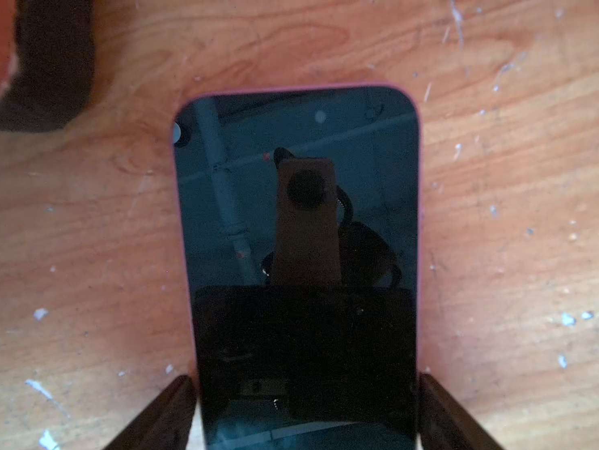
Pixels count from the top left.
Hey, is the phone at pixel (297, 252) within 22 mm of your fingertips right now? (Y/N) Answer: N.
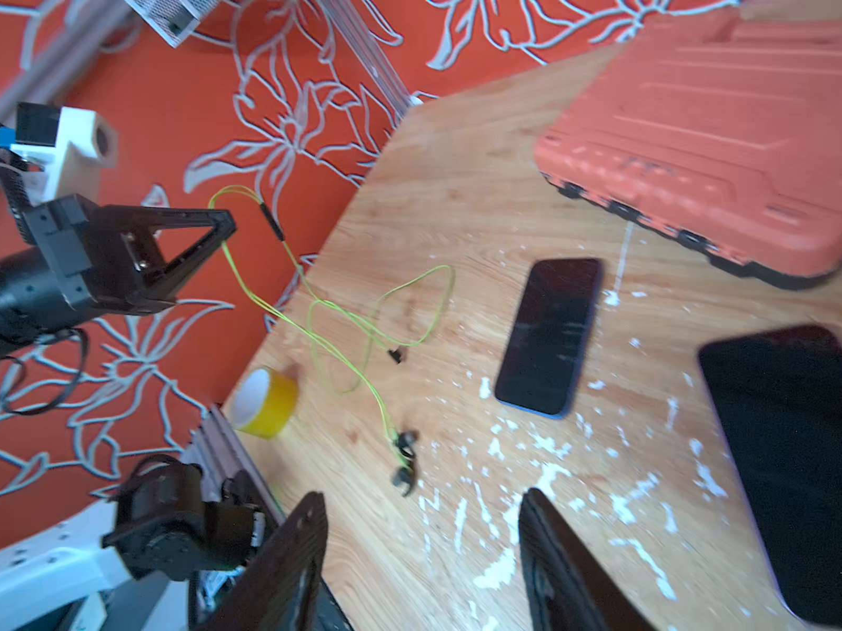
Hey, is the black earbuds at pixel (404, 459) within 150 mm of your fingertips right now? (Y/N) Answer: N.
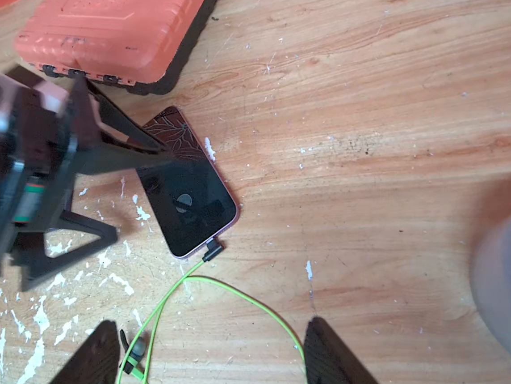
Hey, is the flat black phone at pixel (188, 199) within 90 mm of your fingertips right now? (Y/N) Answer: N.
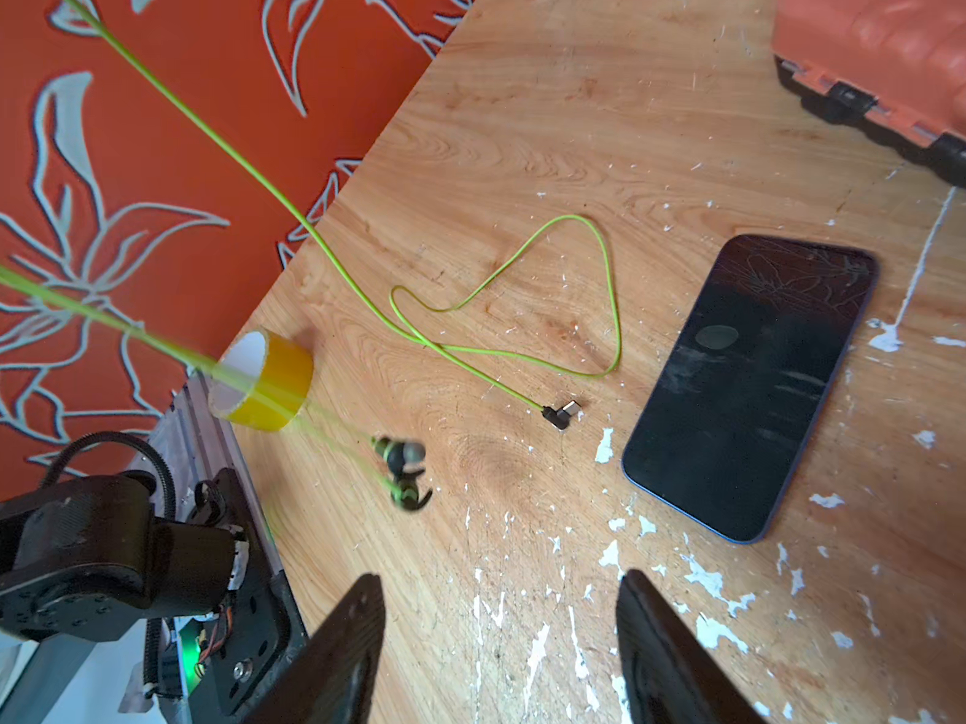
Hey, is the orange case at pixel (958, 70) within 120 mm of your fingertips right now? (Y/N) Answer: N.
